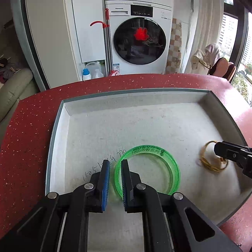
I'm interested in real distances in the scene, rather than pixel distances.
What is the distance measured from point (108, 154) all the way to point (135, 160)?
3.6cm

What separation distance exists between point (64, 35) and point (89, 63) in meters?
0.509

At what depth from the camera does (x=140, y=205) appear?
61 millimetres

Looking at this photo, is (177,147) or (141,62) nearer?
(177,147)

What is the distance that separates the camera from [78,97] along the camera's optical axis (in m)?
0.171

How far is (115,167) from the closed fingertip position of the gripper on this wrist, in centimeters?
0.6

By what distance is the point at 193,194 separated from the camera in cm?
11.4

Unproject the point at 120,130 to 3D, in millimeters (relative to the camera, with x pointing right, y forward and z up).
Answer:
(-8, 173, -6)

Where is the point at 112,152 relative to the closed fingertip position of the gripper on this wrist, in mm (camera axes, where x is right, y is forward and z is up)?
(-7, 22, 8)

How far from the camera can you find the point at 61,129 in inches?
5.72

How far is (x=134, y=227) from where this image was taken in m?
0.093

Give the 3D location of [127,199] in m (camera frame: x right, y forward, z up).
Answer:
(0.001, 0.065, -0.046)

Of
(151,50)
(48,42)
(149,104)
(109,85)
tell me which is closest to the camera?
(149,104)

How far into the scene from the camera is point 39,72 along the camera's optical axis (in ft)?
2.159

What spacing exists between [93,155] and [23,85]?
79.1 cm

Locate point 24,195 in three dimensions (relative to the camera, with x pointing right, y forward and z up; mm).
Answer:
(-144, 102, -99)

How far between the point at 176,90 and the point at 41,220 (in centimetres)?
24.0

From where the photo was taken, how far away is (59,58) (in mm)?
636

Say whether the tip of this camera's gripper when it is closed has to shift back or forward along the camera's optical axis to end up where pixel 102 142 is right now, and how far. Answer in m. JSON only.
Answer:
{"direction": "forward", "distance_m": 0.032}

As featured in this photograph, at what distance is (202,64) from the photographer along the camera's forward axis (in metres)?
0.741

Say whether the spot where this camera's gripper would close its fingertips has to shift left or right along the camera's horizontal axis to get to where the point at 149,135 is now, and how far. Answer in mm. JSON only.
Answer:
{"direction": "right", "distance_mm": 44}

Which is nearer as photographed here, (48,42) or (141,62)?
(48,42)

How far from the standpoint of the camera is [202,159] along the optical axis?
144 mm

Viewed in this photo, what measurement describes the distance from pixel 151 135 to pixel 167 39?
117.8 cm

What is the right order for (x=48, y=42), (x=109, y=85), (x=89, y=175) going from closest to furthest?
(x=89, y=175)
(x=109, y=85)
(x=48, y=42)

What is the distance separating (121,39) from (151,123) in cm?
100.2
